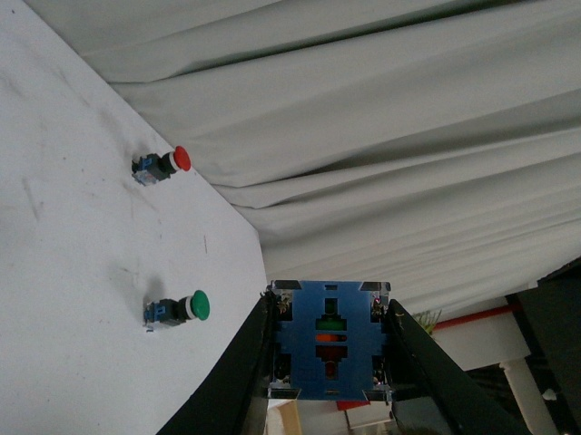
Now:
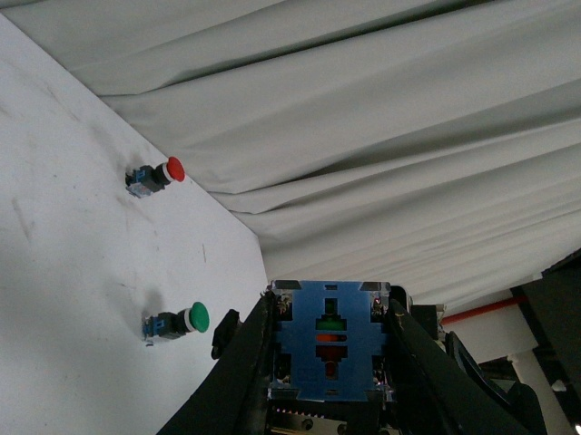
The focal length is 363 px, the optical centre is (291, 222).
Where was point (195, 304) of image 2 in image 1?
[197, 292]
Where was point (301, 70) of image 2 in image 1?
[310, 66]
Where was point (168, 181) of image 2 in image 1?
[174, 170]
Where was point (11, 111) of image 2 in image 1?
[24, 93]
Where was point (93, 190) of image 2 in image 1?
[101, 175]
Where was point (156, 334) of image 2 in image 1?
[157, 320]
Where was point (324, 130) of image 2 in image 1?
[329, 127]
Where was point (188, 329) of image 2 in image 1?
[188, 316]
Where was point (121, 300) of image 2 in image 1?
[123, 285]
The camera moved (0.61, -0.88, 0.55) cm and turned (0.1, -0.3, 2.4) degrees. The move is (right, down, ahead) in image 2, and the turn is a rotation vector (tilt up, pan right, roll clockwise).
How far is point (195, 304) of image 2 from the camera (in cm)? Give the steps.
In image 1: (197, 292)
Lens distortion: small
With the camera's turn undone = (197, 292) rotated by (-0.1, 0.3, -2.4) degrees = (202, 296)
Parallax in y = 296 - 304 = -8 px, too small to triangulate
Estimated depth ~ 43.5 cm
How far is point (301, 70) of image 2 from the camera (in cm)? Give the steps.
In image 1: (310, 66)
Lens distortion: small
With the camera's turn undone = (310, 66) rotated by (-0.1, 0.3, -2.4) degrees = (305, 66)
Parallax in x = 305 - 301 = 4 px, too small to triangulate
Estimated depth ~ 50.3 cm
